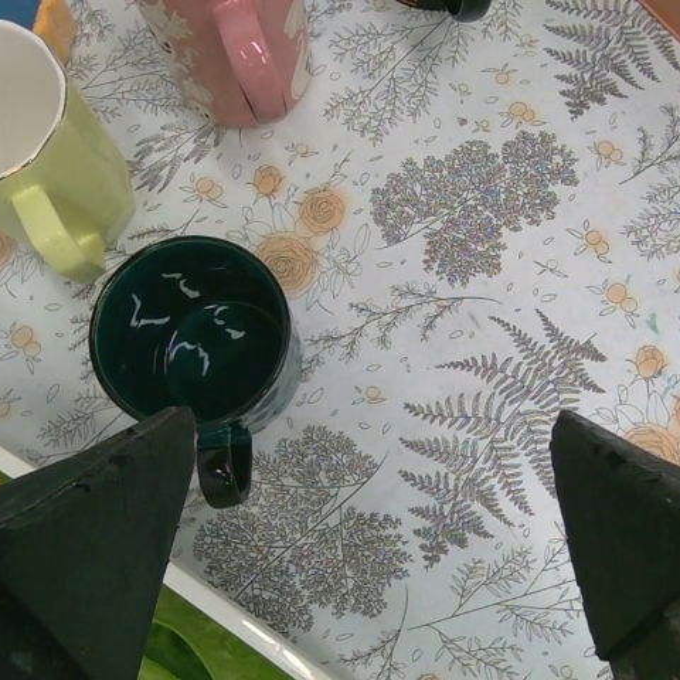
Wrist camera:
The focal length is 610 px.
Input: To move the pink mug away from the middle of the image, do I slide it left or right?
Output: Left
Input: Suppose you stand behind the camera facing the same way. Which shoulder, left or right, is the pink mug closer to?
Output: Left
